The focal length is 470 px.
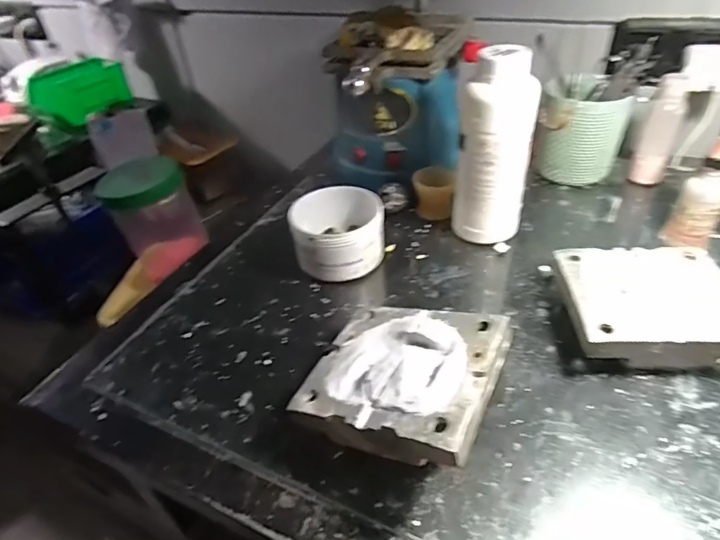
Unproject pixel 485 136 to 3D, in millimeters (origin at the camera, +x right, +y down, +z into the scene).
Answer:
(117, -124, 440)

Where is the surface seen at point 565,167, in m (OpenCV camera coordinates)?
(0.250, -0.125, 0.576)

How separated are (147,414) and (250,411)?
0.274ft

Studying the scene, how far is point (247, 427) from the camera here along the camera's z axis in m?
0.365

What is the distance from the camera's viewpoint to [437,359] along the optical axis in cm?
32.6

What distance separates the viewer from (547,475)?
12.53 inches

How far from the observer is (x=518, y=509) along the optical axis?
30.4cm

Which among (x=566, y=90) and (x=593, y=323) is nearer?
(x=593, y=323)

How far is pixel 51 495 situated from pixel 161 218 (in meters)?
0.736

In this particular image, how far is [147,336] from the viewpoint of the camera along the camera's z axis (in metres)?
0.447

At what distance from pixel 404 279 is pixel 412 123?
0.193 meters

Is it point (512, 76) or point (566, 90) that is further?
point (566, 90)

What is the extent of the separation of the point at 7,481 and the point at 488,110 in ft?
4.064

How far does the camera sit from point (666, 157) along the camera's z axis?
55.8cm

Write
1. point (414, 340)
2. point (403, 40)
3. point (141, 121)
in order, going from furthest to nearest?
point (141, 121) > point (403, 40) > point (414, 340)

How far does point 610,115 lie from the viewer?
53.7 centimetres

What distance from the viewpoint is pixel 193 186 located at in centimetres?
97.4

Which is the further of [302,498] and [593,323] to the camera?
[593,323]

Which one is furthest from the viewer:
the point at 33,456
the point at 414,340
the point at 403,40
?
the point at 33,456

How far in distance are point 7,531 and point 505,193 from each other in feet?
4.381

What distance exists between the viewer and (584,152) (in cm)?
56.4

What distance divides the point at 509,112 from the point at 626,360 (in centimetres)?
23.3

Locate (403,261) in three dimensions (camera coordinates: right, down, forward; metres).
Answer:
(0.047, -0.009, 0.504)
